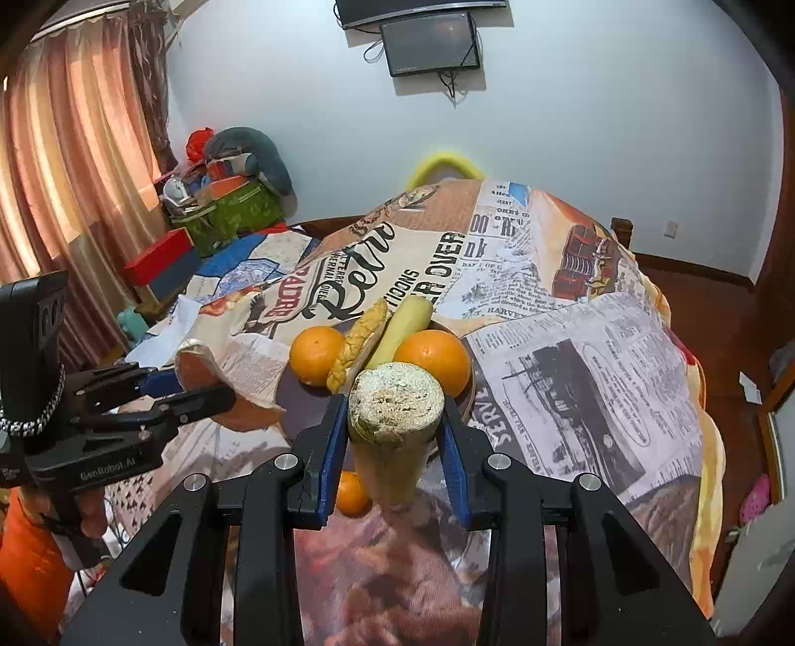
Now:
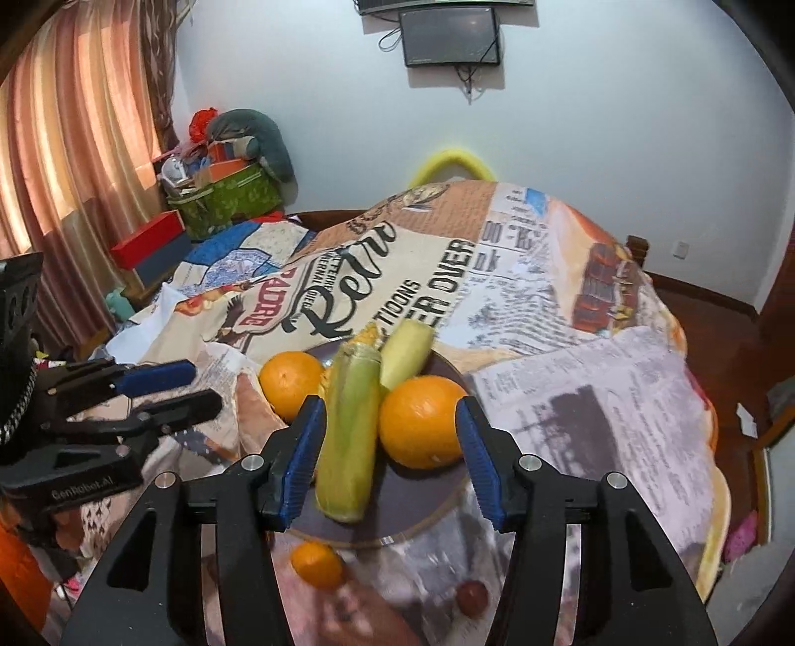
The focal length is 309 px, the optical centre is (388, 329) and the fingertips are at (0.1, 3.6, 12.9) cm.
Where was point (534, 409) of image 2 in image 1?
[520, 360]
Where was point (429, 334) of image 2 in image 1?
[428, 308]
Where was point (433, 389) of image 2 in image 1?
[432, 339]
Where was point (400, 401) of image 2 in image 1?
[409, 347]
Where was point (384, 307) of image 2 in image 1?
[389, 293]
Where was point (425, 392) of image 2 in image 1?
[428, 341]
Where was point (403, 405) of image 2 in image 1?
[411, 349]
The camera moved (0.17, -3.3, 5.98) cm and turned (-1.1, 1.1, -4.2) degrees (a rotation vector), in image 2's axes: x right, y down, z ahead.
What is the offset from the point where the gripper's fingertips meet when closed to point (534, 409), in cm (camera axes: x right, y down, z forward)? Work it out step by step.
Match in image 1: (520, 360)
Lens distortion: too large to triangulate
Depth ≈ 23.2 cm
Right of the camera ≈ 12.3 cm
Down from the camera ≈ 6.7 cm
Offset = (right, down, depth) − fingertips = (12.3, 6.7, 23.2) − (0.1, 3.6, 12.9) = (12.2, 3.1, 10.3) cm
Is that point where the fingertips would close? no
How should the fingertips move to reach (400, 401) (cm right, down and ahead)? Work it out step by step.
Match in image 1: (409, 347)
Lens distortion: small
Without the rotation = (409, 347) rotated by (1.1, -1.1, 4.2) degrees = (402, 342)
Disparity in y = 342 − 401 = -59 px
Pixels from centre = 342 − 329 = 13 px
Depth = (focal length × move down − pixels from centre × move ahead) / disparity = (309 × (-3.3) − 13 × 5.98) / (-59) = (-1019.7 − 77.74) / (-59) = -1097.44 / (-59) = 18.6 cm
Right of the camera = (x − centre x) × depth / focal length = (400 − 388) × 18.6 / 309 = 0.7 cm
Down from the camera = (y − centre y) × depth / focal length = (401 − 329) × 18.6 / 309 = 4.3 cm
Offset = (right, down, depth) − fingertips = (0.7, 4.3, 18.6) − (0.1, 3.6, 12.9) = (0.6, 0.7, 5.7) cm
Is that point where the fingertips would close? no
